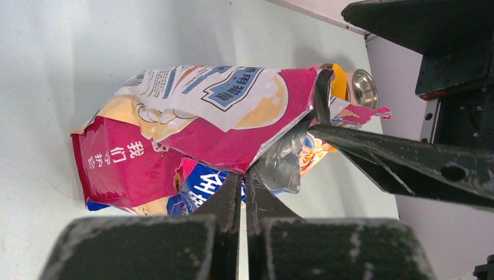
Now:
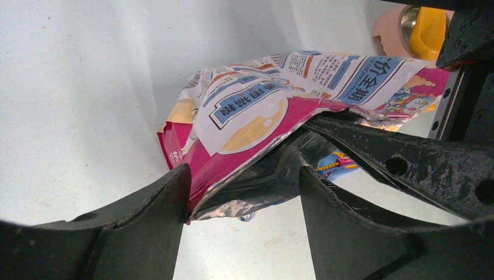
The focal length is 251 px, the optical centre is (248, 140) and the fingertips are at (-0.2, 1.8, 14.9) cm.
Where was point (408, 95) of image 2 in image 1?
[342, 122]
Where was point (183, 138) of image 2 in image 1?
[118, 139]
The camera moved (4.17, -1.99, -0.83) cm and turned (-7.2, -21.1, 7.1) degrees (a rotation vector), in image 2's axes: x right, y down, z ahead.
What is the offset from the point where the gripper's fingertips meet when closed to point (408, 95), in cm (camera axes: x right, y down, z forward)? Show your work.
In image 1: (342, 122)
Lens distortion: small
With the camera's turn undone = (342, 122) rotated by (7.2, 21.1, -7.1) degrees = (469, 59)
Shift in x = 469 - 408 = 61 px
Pixels from centre = 469 - 248 = 221 px
Depth = (focal length * move right - pixels from centre * move ahead) / shift = (251 * 4.17 - 221 * (-0.83)) / 61 = (1046.67 - (-183.43)) / 61 = 1230.1 / 61 = 20.2 cm
Right of the camera = (x - centre x) * depth / focal length = (408 - 248) * 20.2 / 251 = 12.9 cm
Down from the camera = (y - centre y) * depth / focal length = (95 - 140) * 20.2 / 251 = -3.6 cm
Offset = (right, down, depth) - fingertips = (12.9, -3.6, 20.2) - (-0.2, 1.8, 14.9) = (13.1, -5.4, 5.3) cm
Between the fingers? no
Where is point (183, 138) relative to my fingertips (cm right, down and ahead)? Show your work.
In image 1: (118, 139)
Lens distortion: small
With the camera's turn undone = (118, 139) rotated by (7.2, 21.1, -7.1) degrees = (219, 118)
Shift in x = 219 - 183 = 36 px
Pixels from centre = 219 - 248 = -29 px
Depth = (focal length * move right - pixels from centre * move ahead) / shift = (251 * 4.17 - (-29) * (-0.83)) / 36 = (1046.67 - 24.07) / 36 = 1022.6 / 36 = 28.4 cm
Right of the camera = (x - centre x) * depth / focal length = (183 - 248) * 28.4 / 251 = -7.4 cm
Down from the camera = (y - centre y) * depth / focal length = (138 - 140) * 28.4 / 251 = -0.2 cm
Offset = (right, down, depth) - fingertips = (-7.4, -0.2, 28.4) - (-0.2, 1.8, 14.9) = (-7.2, -2.0, 13.5) cm
Between the fingers? no
